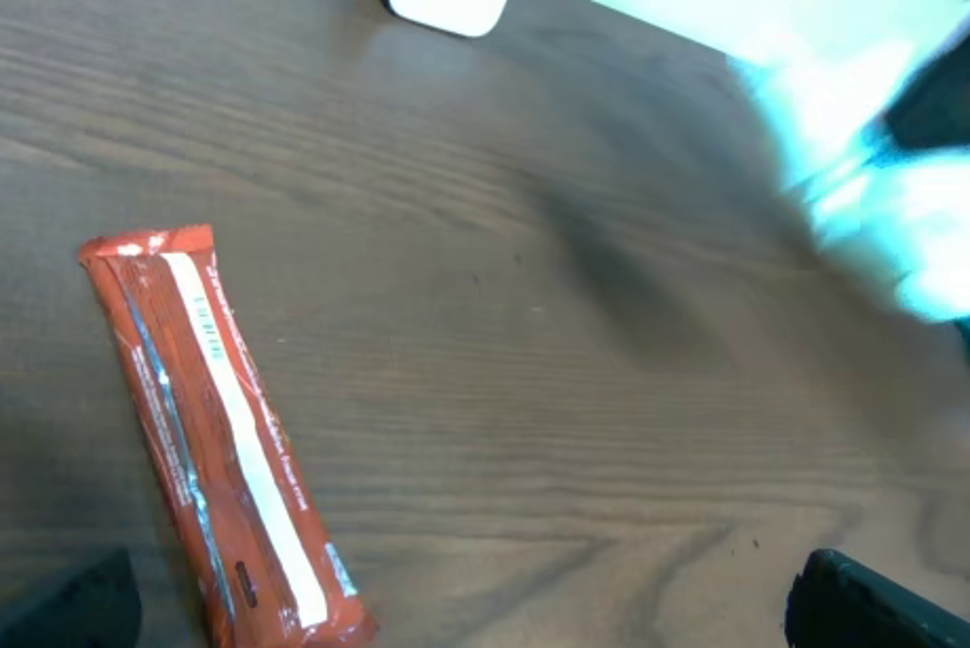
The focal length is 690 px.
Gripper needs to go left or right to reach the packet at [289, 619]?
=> left
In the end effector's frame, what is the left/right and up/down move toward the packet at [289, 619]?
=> left 51 mm; down 95 mm
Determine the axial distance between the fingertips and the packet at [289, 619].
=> 81 mm
